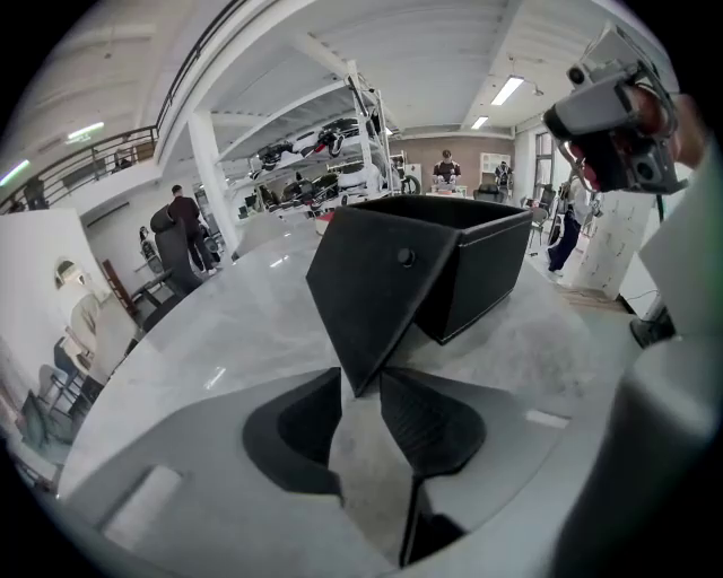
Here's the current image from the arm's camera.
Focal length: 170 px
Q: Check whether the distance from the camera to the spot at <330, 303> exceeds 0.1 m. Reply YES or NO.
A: YES
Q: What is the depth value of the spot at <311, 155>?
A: 1.043 m
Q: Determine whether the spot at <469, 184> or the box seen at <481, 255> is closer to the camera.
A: the box seen at <481, 255>
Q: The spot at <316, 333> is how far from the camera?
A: 0.168 m
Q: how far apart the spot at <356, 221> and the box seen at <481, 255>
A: 0.123 m
